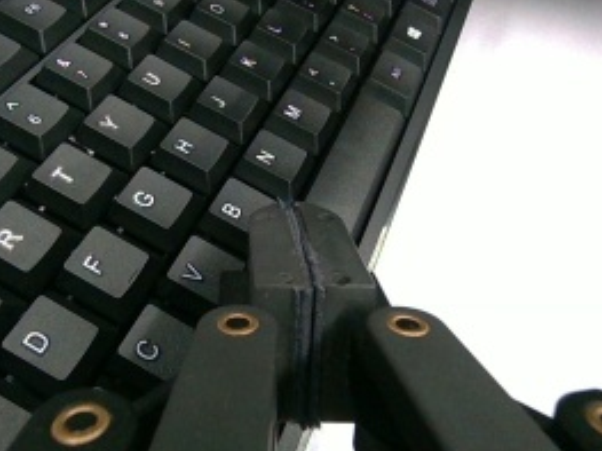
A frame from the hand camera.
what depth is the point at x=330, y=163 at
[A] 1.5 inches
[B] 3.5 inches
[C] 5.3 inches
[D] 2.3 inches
C
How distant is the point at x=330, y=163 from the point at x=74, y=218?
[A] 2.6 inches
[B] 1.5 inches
A
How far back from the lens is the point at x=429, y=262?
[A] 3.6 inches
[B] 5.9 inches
B
